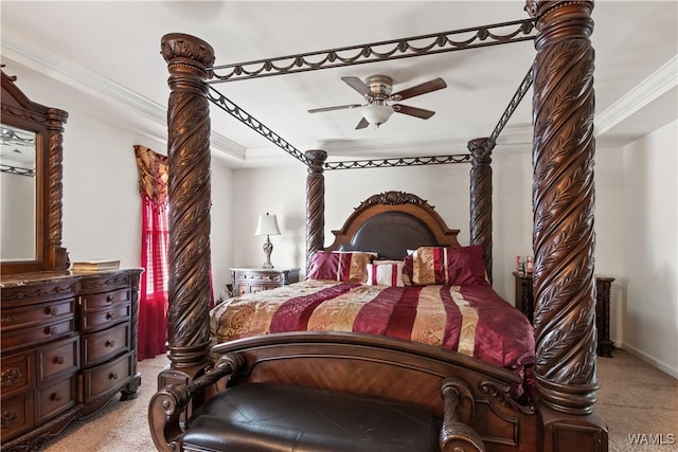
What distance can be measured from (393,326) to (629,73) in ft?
8.84

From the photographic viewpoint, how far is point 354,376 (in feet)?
5.72

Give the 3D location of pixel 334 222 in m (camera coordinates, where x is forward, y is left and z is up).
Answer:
(4.93, 0.07, 0.05)

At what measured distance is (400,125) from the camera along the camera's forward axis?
3801 millimetres

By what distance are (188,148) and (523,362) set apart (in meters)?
1.87

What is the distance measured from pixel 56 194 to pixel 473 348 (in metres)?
3.08

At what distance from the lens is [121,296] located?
8.89 ft

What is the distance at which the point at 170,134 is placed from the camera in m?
1.78

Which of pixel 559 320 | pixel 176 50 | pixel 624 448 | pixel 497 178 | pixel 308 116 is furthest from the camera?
pixel 497 178

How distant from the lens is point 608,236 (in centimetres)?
413

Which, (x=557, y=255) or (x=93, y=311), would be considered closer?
(x=557, y=255)

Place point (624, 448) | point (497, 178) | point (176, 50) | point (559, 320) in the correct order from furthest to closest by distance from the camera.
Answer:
point (497, 178)
point (624, 448)
point (176, 50)
point (559, 320)

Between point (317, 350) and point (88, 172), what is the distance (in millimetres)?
2783

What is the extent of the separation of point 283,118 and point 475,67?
1.90m

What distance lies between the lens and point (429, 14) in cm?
195

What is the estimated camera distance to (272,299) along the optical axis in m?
2.27

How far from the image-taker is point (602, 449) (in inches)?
48.1

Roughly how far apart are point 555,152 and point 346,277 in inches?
93.7

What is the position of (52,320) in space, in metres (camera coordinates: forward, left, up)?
(2.15, 1.78, -0.59)

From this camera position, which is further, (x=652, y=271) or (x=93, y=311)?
(x=652, y=271)

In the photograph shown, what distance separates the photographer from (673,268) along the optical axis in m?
3.25

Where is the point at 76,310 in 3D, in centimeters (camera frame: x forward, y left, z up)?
(235, 178, -57)

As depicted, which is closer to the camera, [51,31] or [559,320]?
[559,320]
